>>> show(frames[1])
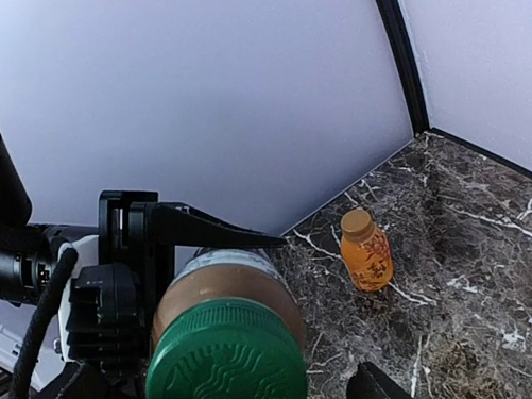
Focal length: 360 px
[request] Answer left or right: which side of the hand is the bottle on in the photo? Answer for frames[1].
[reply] right
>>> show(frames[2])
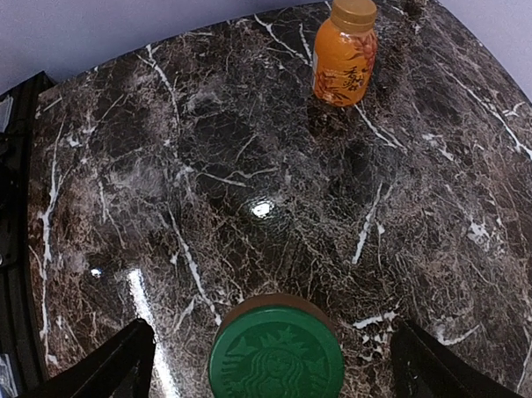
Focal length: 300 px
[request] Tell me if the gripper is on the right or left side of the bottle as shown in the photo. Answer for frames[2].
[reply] left
